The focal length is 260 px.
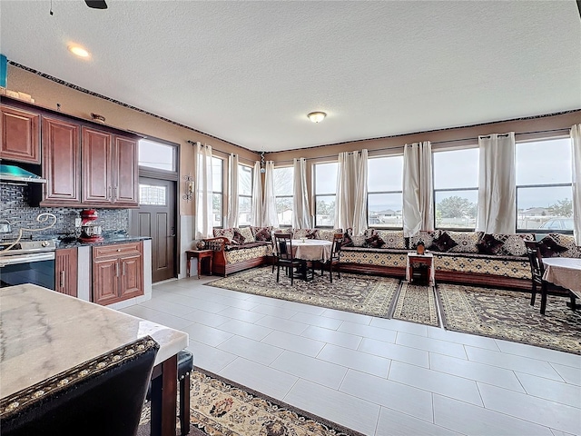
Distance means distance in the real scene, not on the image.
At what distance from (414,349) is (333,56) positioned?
3.14 m

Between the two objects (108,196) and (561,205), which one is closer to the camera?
(108,196)

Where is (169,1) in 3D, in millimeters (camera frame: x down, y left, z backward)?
(-1787, 1000, -2182)

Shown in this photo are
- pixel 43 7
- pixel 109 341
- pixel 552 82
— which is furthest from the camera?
pixel 552 82

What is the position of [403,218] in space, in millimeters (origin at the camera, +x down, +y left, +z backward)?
(10, -2481, -5805)

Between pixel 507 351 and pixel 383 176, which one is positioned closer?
pixel 507 351

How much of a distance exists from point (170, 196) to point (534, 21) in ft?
18.2

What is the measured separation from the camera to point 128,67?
3.14 m

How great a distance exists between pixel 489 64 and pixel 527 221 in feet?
11.4

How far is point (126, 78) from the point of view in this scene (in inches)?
134

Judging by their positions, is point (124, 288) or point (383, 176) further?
point (383, 176)

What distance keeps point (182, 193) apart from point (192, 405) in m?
4.23

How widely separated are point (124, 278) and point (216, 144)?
3.59 metres

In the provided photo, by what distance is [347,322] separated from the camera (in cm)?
314

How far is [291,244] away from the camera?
15.9ft

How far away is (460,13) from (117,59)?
351cm

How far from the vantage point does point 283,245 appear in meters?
4.88

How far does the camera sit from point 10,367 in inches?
26.2

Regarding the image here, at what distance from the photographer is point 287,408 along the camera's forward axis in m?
1.75

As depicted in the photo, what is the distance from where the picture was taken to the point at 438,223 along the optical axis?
5695 mm

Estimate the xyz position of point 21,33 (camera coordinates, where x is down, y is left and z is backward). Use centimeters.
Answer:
(-180, 262, -257)

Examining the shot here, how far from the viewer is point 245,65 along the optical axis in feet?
10.2

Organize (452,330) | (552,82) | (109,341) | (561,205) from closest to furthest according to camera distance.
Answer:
(109,341) → (452,330) → (552,82) → (561,205)
